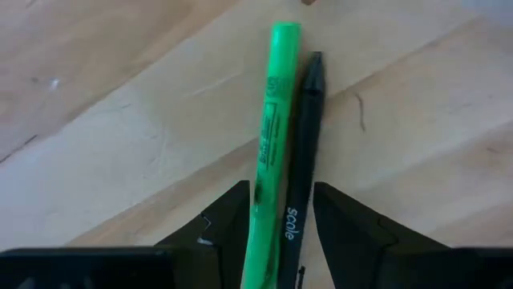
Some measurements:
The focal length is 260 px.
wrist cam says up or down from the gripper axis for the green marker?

down

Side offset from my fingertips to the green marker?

left 8 millimeters

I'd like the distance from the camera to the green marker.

~115 millimeters

